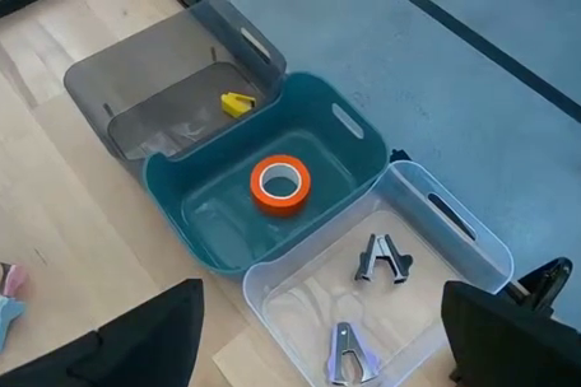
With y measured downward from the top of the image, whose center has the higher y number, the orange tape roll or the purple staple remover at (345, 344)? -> The purple staple remover.
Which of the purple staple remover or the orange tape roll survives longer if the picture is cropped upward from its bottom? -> The orange tape roll.
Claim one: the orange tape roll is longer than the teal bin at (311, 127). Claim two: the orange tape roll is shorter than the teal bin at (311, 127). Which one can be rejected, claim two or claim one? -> Claim one.
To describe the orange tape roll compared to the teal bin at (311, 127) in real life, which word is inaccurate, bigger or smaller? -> Bigger.
